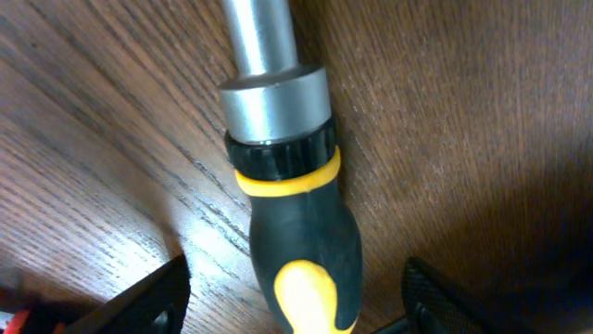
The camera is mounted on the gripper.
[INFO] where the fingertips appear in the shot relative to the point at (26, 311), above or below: Above.
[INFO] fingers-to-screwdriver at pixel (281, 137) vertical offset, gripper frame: 5.2 centimeters up.
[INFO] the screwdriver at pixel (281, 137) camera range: 5.7 centimeters.
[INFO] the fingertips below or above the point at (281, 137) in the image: Below.
